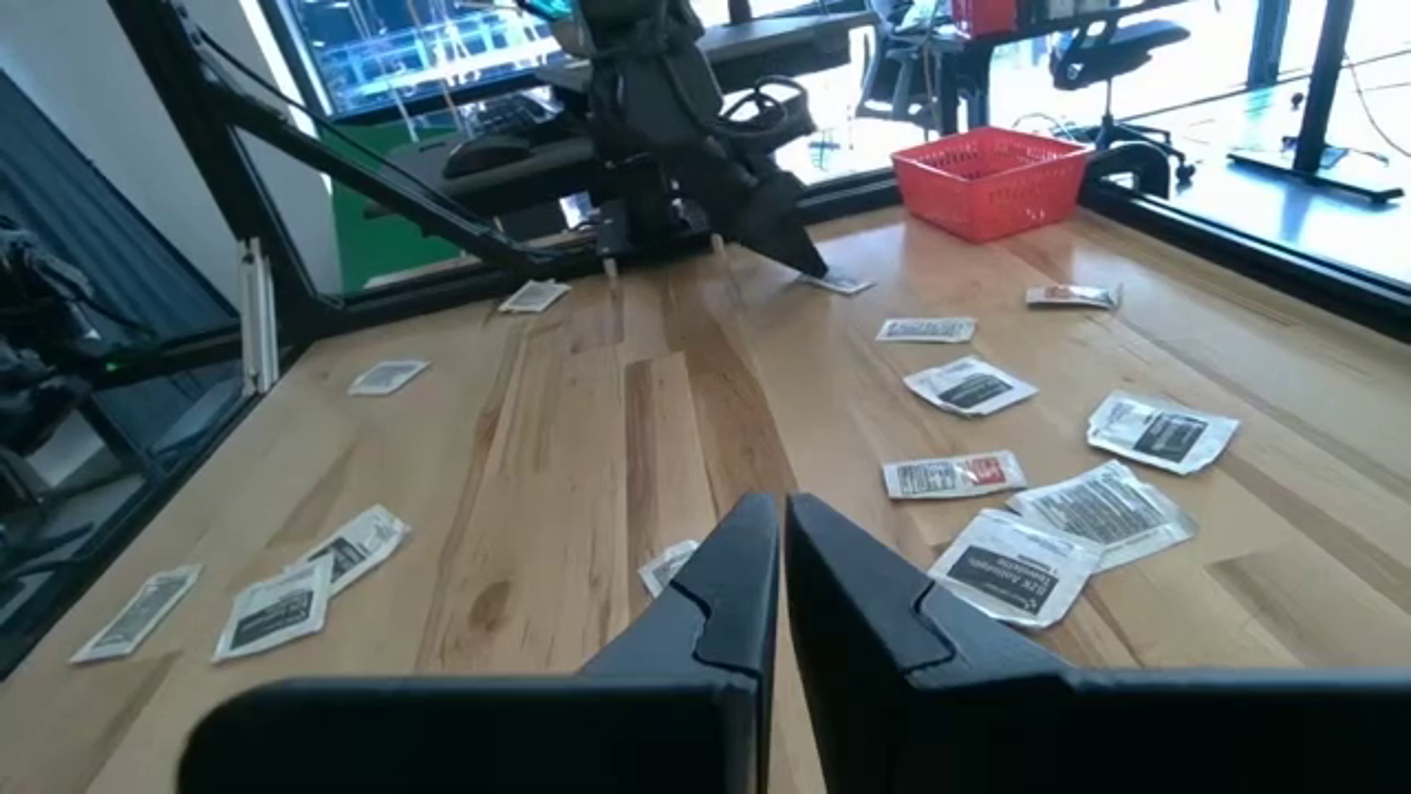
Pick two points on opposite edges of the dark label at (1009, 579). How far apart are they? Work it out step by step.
Real span ~ 3.4 cm
Endpoints: (962, 558), (1046, 596)
Span in pixels = sqrt((1046 - 962)**2 + (596 - 558)**2) = 92 px
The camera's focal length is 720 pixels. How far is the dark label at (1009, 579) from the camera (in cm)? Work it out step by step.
Depth = focal length * real span / span in pixels = 720 * 3.4 / 92 = 26.6 cm
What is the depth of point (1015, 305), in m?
0.481
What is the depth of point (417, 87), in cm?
323.4
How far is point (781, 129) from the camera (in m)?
0.533
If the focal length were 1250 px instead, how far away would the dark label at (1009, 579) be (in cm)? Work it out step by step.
Depth = focal length * real span / span in pixels = 1250 * 3.4 / 92 = 46.2 cm
